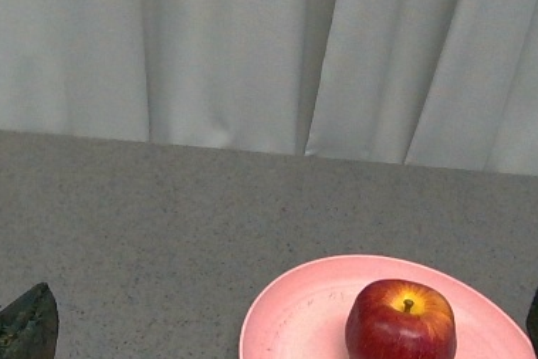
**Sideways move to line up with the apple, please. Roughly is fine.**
right 102 millimetres

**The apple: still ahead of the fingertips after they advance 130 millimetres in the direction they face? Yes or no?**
yes

